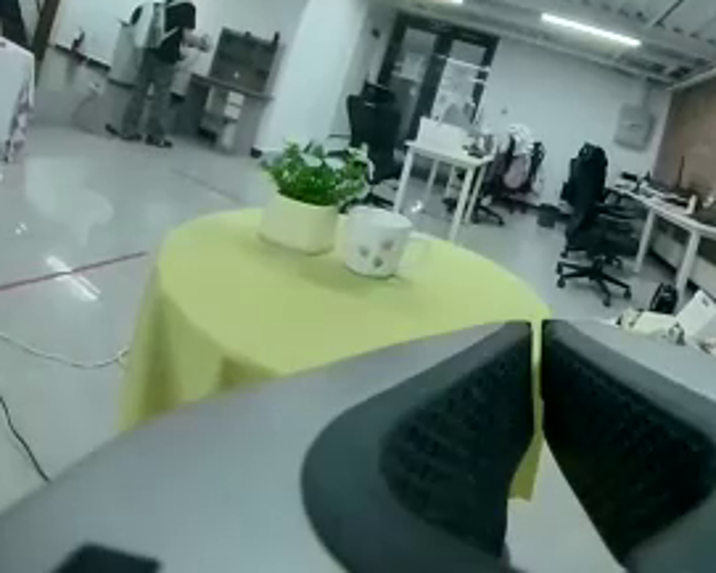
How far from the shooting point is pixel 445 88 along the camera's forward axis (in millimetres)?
4930

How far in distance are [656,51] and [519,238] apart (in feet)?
10.54

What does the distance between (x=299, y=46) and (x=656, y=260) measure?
5.33 m

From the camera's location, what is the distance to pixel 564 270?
11.194 ft

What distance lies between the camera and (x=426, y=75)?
16.309 feet

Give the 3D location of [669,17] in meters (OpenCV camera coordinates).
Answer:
(3.498, -3.011, 2.935)

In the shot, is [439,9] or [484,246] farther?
[439,9]

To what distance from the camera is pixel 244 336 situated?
507 millimetres

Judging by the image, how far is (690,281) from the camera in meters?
3.41

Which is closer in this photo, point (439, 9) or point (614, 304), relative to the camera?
point (614, 304)

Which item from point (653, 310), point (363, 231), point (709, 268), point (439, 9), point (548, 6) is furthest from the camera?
point (439, 9)

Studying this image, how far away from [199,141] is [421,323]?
5159 mm

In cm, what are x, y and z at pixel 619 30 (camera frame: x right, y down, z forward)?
(302.5, -300.8, 342.4)

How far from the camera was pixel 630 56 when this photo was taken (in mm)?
3742

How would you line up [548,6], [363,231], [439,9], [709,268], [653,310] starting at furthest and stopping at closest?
[439,9]
[548,6]
[709,268]
[653,310]
[363,231]

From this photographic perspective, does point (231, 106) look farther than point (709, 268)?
Yes

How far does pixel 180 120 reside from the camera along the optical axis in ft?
16.95

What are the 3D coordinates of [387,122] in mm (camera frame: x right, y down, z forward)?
(184, -1344, 3262)

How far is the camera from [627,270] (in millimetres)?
3746

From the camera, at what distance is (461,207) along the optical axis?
10.513 feet

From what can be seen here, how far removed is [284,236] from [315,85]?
506.3 centimetres

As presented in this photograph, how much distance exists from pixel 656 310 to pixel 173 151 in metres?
4.78

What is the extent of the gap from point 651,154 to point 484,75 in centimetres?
261.7
